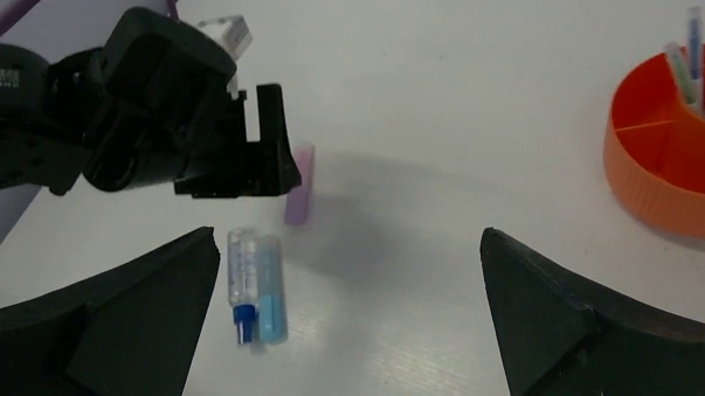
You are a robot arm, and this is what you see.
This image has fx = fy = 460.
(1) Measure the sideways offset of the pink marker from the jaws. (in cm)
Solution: left: 7.4 centimeters
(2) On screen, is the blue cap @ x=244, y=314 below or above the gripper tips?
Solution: below
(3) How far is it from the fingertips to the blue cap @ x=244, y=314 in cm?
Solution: approximately 35.9 centimeters
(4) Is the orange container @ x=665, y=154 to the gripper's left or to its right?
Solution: right
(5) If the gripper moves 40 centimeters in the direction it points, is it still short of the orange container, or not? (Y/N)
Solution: N
